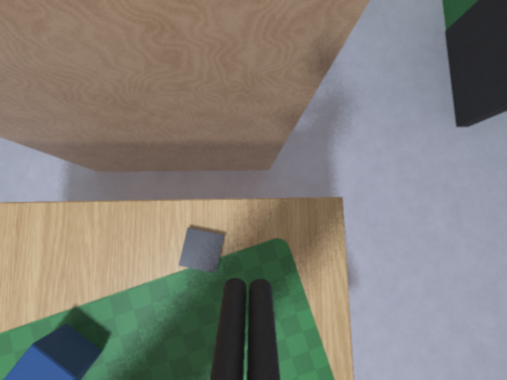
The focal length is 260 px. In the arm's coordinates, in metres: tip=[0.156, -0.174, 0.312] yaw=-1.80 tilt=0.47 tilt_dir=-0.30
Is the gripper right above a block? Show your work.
Block: at (56, 357)
Spot straight below the gripper: (241, 243)
Offset right in the image ~ -0.194 m
Offset up in the image ~ -0.122 m
Image right, in the arm's axes = (cos(yaw), sin(yaw)) = (cos(-1.80), sin(-1.80)) = (-0.227, -0.974)
Image up, in the arm's axes = (-sin(yaw), cos(yaw)) = (0.974, -0.227)
Move = offset right * image right + offset up * image up = -0.194 * (-0.227, -0.974) + (-0.122) * (0.974, -0.227) = (-0.075, 0.217) m
Goal = tip + move = (0.156, -0.174) + (-0.075, 0.217) = (0.081, 0.043) m
Length of the move = sqrt((-0.075)**2 + 0.217**2) = 0.230 m
Lined up (within 0.02 m)? 0.230 >= 0.02, so no
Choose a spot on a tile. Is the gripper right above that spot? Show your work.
Tile: at (201, 250)
Spot straight below the gripper: (241, 243)
Offset right in the image ~ -0.052 m
Offset up in the image ~ -0.010 m
Image right, in the arm's axes = (cos(yaw), sin(yaw)) = (cos(-1.80), sin(-1.80)) = (-0.227, -0.974)
Image up, in the arm's axes = (-sin(yaw), cos(yaw)) = (0.974, -0.227)
Move = offset right * image right + offset up * image up = -0.052 * (-0.227, -0.974) + (-0.010) * (0.974, -0.227) = (0.002, 0.053) m
Goal = tip + move = (0.156, -0.174) + (0.002, 0.053) = (0.158, -0.121) m
Length of the move = sqrt(0.002**2 + 0.053**2) = 0.053 m
Lined up (within 0.02 m)? 0.053 >= 0.02, so no
